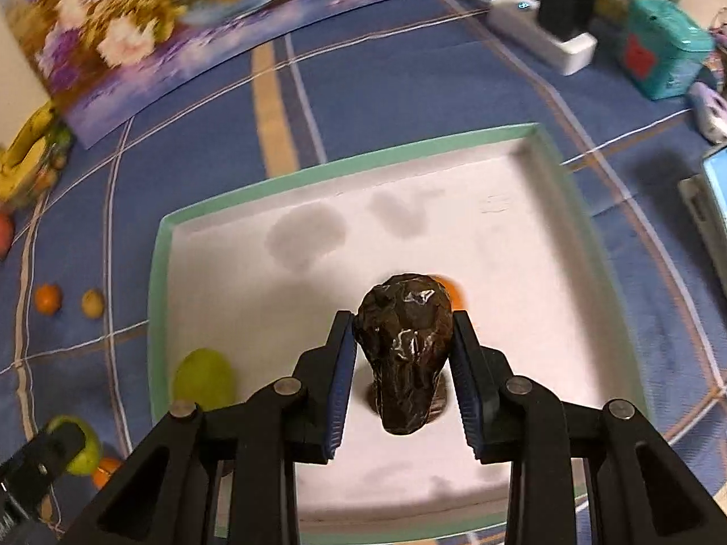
1. If the image is covered over from the bottom upward, is the wrinkled dark brown fruit at (x=406, y=347) hidden before the power strip at (x=542, y=32)?
yes
2. To correct an aim that landed on the wrinkled dark brown fruit at (x=406, y=347) when the green mango at (x=204, y=378) was the target, which way in the image should it move, left or right?
left
3. Should the photographer's focus distance for the wrinkled dark brown fruit at (x=406, y=347) be set farther or nearer compared with that for the power strip at (x=542, y=32)?
nearer
4. In 'from the camera, the power strip at (x=542, y=32) is on the ___ of the green mango at (x=204, y=378)', which option is correct, right or left?
right
5. If this photo were turned upside down, which would then appear lower in it: the green mango at (x=204, y=378) or the power strip at (x=542, y=32)?
the power strip
6. Which horizontal direction in the image must a gripper holding the wrinkled dark brown fruit at (x=406, y=347) go to deliver it to the power strip at (x=542, y=32), right or left?
right
